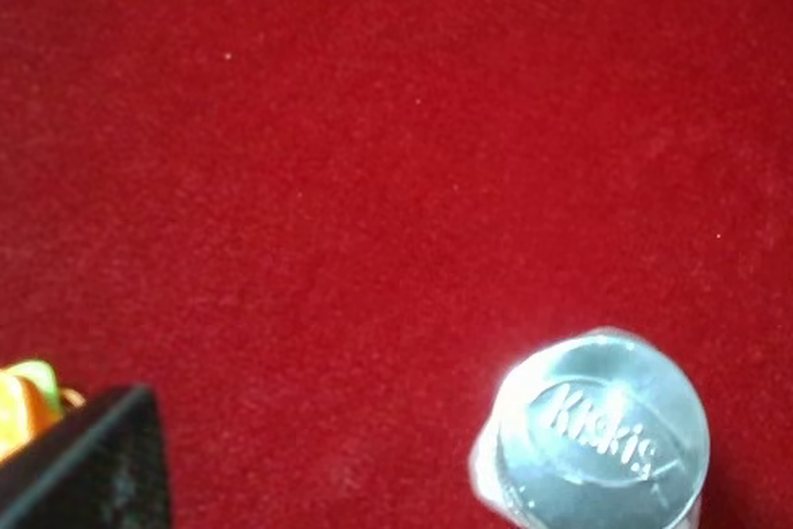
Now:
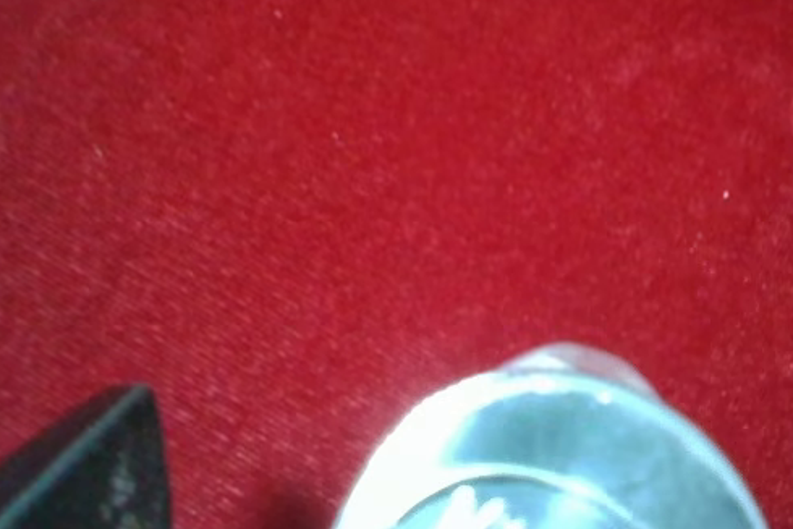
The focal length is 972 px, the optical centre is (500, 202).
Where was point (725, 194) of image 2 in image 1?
[718, 236]
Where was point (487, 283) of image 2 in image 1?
[556, 291]
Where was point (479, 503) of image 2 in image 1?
[571, 392]
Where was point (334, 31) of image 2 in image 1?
[454, 115]
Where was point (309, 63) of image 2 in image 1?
[438, 137]
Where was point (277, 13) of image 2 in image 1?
[417, 101]
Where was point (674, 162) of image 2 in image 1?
[684, 212]
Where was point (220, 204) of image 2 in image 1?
[379, 232]
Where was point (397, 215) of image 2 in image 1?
[496, 243]
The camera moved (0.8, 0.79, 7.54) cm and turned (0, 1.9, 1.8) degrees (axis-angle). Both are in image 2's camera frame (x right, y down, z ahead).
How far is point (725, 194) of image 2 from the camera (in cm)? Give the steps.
Match in image 1: (718, 236)
Lens distortion: small
Corrected for the turn = (718, 236) rotated by (0, -1.9, -1.8) degrees = (685, 229)
Parallax in x = 685 - 725 = -40 px
Pixels from centre = 685 - 500 = 185 px
Depth = (focal length × move right - pixels from centre × move ahead) / parallax = (972 × 0.8 - 185 × 7.54) / (-40) = (777.6 - 1394.9) / (-40) = -617.3 / (-40) = 15.4 cm
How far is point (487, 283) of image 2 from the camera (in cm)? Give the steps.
Match in image 1: (556, 291)
Lens distortion: small
Corrected for the turn = (556, 291) rotated by (0, -1.9, -1.8) degrees = (526, 290)
Parallax in x = 526 - 487 = 39 px
Pixels from centre = 526 - 500 = 26 px
Depth = (focal length × move right - pixels from centre × move ahead) / parallax = (972 × 0.8 - 26 × 7.54) / 39 = (777.6 - 196.04) / 39 = 581.56 / 39 = 14.9 cm
